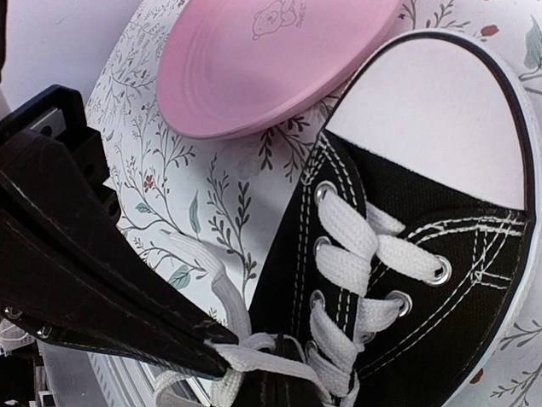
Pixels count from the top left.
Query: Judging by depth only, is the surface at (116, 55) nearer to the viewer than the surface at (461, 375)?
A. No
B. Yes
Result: A. No
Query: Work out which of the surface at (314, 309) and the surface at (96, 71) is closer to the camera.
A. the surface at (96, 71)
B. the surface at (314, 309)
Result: B. the surface at (314, 309)
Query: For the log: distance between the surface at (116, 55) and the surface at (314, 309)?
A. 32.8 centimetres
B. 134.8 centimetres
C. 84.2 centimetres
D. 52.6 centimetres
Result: D. 52.6 centimetres
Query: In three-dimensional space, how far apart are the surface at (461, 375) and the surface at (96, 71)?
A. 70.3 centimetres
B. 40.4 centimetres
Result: A. 70.3 centimetres
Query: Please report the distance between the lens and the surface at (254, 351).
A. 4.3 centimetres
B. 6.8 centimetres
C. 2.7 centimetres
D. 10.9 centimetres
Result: B. 6.8 centimetres
